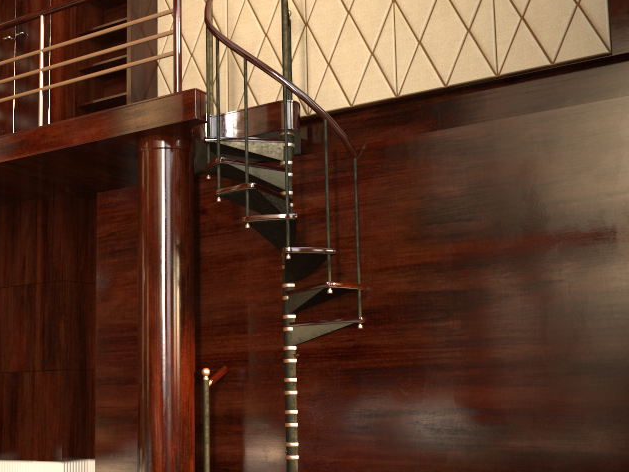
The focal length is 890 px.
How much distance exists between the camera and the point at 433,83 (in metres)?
5.09

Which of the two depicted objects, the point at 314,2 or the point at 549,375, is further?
the point at 314,2

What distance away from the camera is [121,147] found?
508 centimetres

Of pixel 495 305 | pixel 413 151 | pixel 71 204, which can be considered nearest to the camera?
pixel 495 305

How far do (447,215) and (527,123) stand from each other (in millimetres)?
568

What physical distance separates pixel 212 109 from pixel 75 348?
2065mm

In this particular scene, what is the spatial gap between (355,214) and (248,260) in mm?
703

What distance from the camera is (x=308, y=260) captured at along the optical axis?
4.47m

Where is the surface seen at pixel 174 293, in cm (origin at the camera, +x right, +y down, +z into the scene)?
(-75, 31, 472)

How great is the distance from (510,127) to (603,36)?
863 mm

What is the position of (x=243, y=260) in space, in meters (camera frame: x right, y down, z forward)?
(-0.39, 0.14, 4.91)

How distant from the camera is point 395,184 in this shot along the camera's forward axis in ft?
14.7

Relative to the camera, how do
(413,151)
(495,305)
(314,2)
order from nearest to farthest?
(495,305)
(413,151)
(314,2)

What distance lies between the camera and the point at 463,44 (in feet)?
16.5

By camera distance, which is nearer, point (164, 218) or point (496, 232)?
point (496, 232)

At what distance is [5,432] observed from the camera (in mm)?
6141

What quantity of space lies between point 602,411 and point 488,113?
188 centimetres

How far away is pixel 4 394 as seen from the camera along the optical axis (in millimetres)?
6199

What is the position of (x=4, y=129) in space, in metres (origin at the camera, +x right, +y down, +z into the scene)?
(-2.18, -0.75, 6.28)

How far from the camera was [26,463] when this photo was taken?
19.8 ft

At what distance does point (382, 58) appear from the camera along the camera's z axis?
528 cm

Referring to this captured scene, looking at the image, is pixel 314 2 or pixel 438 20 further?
pixel 314 2

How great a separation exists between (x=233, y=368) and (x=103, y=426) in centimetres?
102
